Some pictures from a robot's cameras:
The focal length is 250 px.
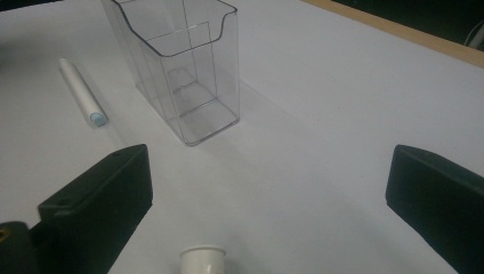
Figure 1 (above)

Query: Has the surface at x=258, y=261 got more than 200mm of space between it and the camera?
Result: nope
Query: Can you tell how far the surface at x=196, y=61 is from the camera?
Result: about 170mm
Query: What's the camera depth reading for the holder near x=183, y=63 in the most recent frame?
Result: about 164mm
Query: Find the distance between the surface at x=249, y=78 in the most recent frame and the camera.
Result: about 292mm
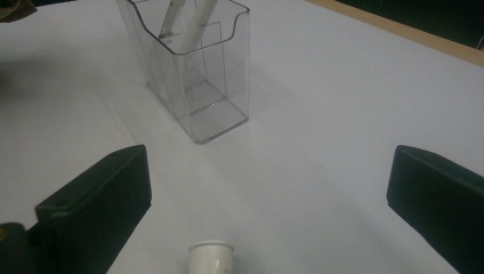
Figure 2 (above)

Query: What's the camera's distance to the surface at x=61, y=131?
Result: about 233mm
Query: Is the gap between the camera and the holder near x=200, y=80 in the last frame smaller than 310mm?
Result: yep
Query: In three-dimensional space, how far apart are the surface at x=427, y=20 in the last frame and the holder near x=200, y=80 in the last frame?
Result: about 1995mm
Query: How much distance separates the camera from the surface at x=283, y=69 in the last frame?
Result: about 308mm
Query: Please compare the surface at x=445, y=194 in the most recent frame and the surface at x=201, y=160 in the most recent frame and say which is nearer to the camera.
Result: the surface at x=445, y=194 in the most recent frame
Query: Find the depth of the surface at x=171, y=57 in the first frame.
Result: about 156mm
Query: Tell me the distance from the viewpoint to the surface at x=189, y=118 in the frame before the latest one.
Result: about 201mm
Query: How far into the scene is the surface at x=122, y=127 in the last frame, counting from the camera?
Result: about 237mm
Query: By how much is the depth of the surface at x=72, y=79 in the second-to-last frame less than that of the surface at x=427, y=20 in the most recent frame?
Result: 1308mm
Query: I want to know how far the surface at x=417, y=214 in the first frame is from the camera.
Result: about 77mm
